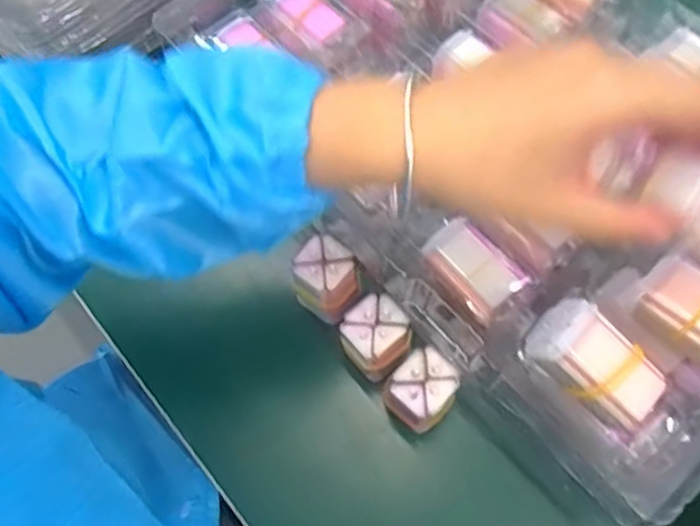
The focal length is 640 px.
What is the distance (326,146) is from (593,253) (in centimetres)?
18.7

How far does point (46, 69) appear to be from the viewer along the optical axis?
28.2 cm

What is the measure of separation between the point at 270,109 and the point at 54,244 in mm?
108

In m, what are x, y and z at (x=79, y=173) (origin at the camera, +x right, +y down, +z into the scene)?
(-0.112, -0.037, 0.262)

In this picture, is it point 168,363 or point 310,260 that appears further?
point 168,363

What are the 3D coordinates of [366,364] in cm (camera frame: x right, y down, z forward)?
(1.0, 6.0, 37.5)

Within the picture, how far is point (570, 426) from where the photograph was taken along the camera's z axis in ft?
1.127

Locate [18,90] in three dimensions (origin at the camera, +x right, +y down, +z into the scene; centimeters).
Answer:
(-13.7, -7.1, 26.1)

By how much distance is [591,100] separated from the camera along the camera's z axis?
241mm

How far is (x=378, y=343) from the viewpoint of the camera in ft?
1.177

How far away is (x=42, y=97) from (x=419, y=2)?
0.937 ft

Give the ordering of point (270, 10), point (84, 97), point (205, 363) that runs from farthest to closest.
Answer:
point (205, 363) → point (270, 10) → point (84, 97)

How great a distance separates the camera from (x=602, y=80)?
238mm

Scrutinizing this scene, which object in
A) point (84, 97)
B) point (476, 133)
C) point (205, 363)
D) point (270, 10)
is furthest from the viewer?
point (205, 363)

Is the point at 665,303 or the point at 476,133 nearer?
the point at 476,133

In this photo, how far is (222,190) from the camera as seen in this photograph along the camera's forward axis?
268mm

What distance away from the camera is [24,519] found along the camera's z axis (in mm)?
220

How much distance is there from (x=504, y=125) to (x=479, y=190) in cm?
2.8

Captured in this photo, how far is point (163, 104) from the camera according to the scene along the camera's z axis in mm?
265

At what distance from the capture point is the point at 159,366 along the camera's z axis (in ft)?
1.536

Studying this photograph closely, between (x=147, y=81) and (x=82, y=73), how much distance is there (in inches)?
1.87

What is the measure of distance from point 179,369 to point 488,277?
9.73 inches
